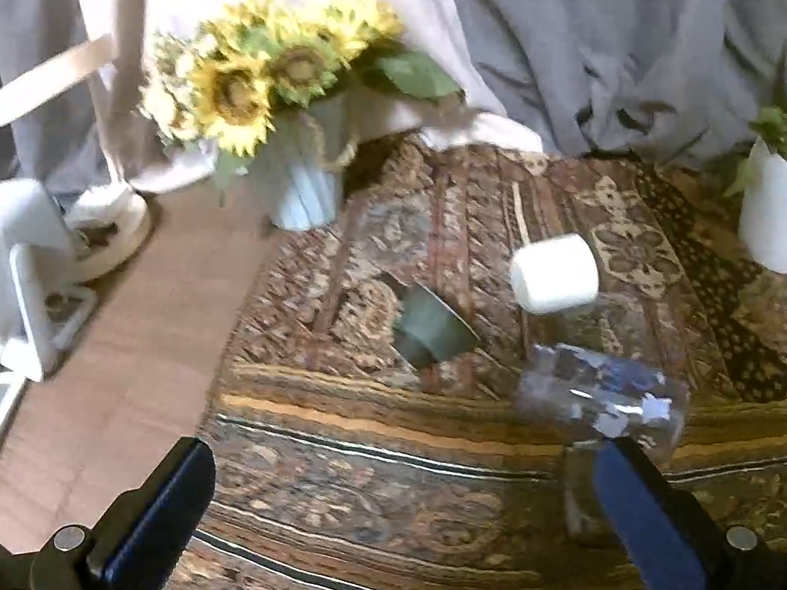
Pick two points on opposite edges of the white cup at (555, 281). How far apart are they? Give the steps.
True span ~ 6.4 cm
Edges: (545, 240), (563, 309)
Apparent span = sqrt((563 - 545)**2 + (309 - 240)**2) = 71 px
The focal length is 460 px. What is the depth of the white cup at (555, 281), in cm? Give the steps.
Distance from the camera = focal length * true span / apparent span = 460 * 6.4 / 71 = 41.5 cm
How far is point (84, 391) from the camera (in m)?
0.39
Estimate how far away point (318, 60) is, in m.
0.36
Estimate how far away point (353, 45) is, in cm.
38.7
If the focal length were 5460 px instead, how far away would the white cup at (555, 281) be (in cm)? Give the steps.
Distance from the camera = focal length * true span / apparent span = 5460 * 6.4 / 71 = 492.2 cm
